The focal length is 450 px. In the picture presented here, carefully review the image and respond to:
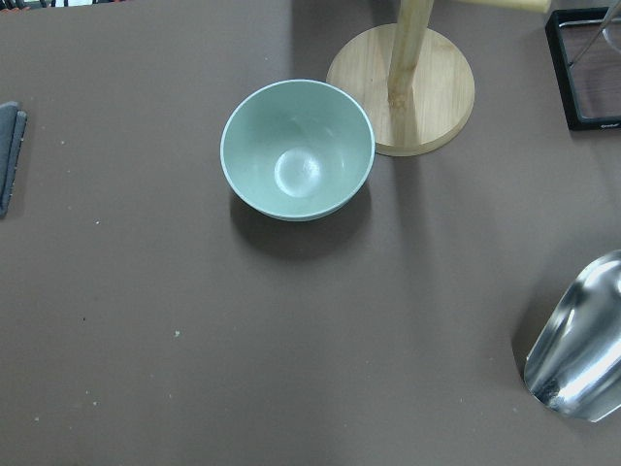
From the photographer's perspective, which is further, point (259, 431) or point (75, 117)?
point (75, 117)

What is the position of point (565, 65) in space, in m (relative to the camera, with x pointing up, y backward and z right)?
(0.165, -0.445, 0.252)

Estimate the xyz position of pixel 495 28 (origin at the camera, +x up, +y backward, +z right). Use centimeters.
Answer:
(21.6, -47.8, 19.6)

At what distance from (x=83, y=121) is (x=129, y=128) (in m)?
0.051

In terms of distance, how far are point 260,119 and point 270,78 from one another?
81 millimetres

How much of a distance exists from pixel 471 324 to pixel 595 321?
95 mm

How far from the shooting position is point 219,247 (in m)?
0.424

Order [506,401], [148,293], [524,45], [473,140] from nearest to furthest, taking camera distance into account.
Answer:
1. [506,401]
2. [148,293]
3. [473,140]
4. [524,45]

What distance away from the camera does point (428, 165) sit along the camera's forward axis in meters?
0.436

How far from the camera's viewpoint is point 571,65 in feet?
1.453

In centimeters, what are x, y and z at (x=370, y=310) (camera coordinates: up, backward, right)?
(-7.0, -39.9, 5.2)

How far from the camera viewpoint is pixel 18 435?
385 mm

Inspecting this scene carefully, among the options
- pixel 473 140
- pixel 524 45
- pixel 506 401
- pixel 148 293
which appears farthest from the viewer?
pixel 524 45

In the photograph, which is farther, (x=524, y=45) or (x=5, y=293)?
(x=524, y=45)

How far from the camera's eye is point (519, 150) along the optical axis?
43.6 centimetres

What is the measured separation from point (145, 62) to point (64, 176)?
0.149m

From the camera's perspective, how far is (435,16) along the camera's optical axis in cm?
48.6

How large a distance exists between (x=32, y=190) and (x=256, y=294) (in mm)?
255

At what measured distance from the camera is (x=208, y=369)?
39.2cm

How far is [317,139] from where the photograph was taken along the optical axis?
433 millimetres

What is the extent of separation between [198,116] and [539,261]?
36.0 centimetres

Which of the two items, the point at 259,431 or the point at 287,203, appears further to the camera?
the point at 287,203

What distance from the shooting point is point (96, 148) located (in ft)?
1.513
